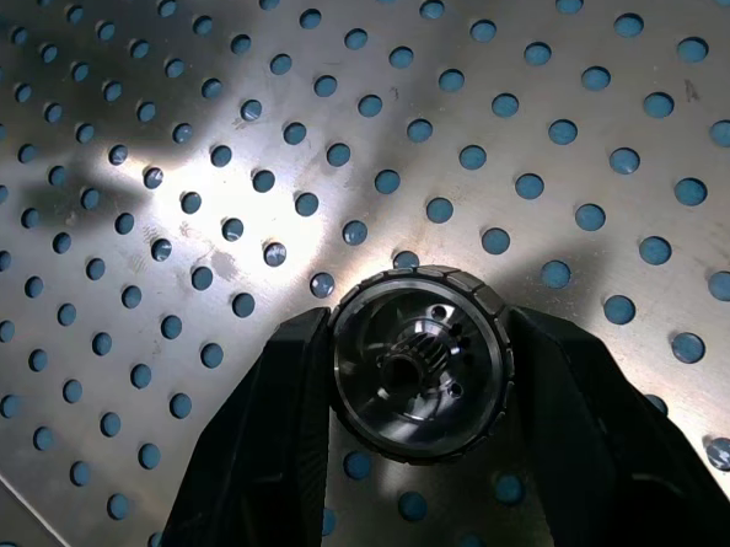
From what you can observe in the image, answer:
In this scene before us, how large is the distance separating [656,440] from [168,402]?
0.379ft

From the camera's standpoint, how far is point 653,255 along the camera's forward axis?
11.4 centimetres

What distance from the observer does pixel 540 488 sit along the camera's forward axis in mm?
85

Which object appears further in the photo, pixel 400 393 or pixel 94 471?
pixel 94 471

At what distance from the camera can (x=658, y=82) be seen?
4.82 inches

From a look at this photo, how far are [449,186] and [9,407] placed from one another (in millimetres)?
144

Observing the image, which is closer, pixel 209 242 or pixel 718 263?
pixel 718 263

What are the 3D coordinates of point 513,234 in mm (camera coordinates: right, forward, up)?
(37, 122, 10)

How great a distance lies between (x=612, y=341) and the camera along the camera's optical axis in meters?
0.112

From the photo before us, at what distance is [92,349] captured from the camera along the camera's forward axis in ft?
0.461

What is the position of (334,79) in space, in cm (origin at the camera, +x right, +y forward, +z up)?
(-0.9, 14.1, 5.7)

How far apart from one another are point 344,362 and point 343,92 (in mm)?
81

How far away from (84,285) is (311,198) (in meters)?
0.075

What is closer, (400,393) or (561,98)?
(400,393)

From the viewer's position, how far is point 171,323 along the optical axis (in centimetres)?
13.6

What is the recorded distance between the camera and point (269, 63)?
0.147m

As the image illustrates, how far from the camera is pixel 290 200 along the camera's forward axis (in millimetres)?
137

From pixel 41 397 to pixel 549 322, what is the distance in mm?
142

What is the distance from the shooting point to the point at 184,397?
0.132 m

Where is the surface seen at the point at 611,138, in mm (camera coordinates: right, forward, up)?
(62, 122, 34)

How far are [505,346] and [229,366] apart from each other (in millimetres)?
75
